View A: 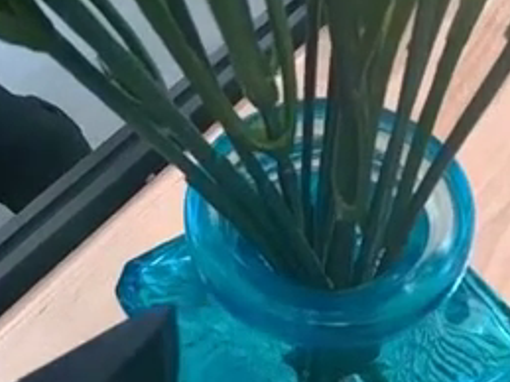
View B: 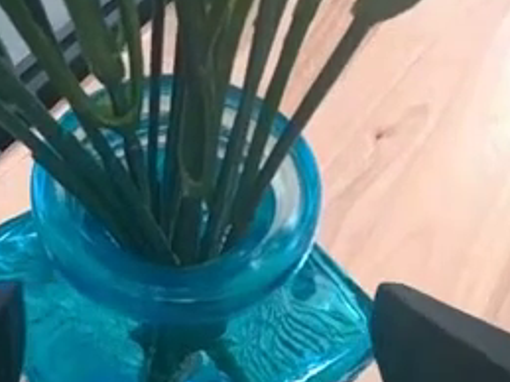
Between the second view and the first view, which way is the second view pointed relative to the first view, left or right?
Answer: right
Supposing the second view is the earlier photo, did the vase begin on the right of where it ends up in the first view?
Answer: no
